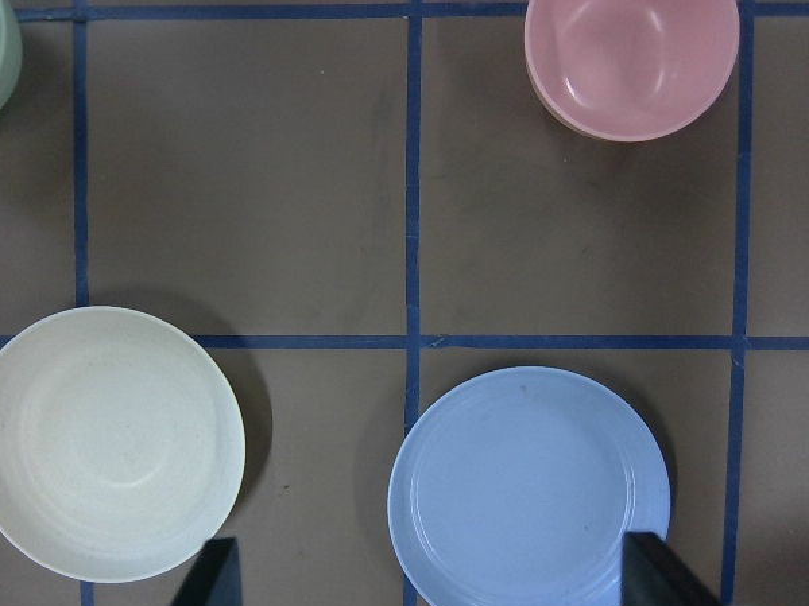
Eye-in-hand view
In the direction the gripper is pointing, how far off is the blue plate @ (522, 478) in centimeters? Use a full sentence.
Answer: The remaining forward travel before the fingers are even with the blue plate @ (522, 478) is 30.0 centimeters.
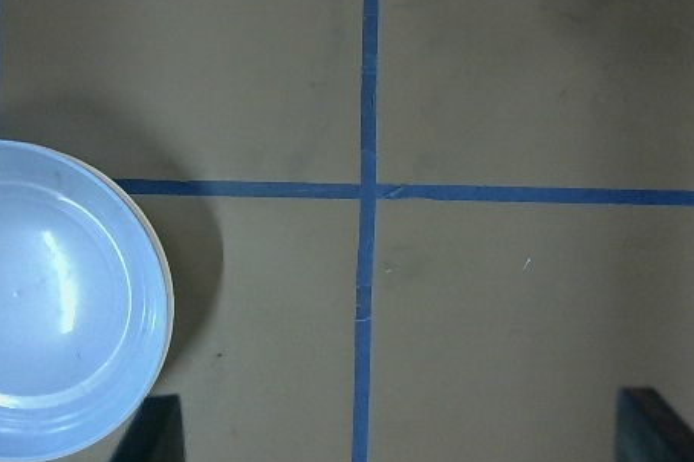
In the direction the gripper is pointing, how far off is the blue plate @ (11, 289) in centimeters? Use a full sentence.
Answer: The remaining forward travel before the fingers are even with the blue plate is 29.0 centimeters.
